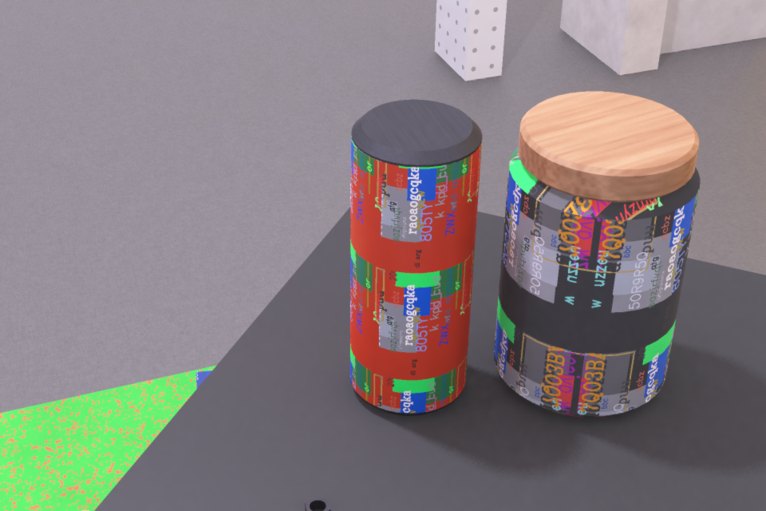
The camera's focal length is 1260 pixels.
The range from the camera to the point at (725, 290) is 25.5 inches.
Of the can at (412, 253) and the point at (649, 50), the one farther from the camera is the point at (649, 50).
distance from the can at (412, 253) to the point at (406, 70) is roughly 103.6 inches
